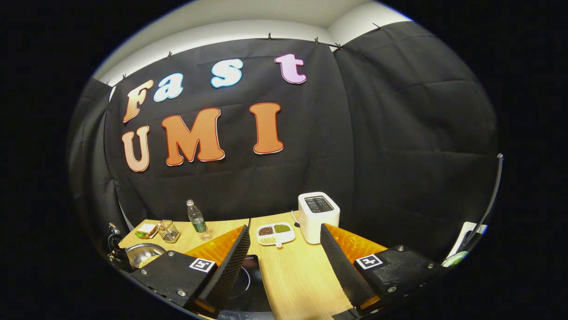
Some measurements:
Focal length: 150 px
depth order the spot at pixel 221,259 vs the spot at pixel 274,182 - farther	The spot at pixel 274,182
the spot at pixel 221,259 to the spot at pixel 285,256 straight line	44.0 cm
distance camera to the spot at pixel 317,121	81.8 cm
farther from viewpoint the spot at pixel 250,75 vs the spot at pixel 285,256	The spot at pixel 250,75
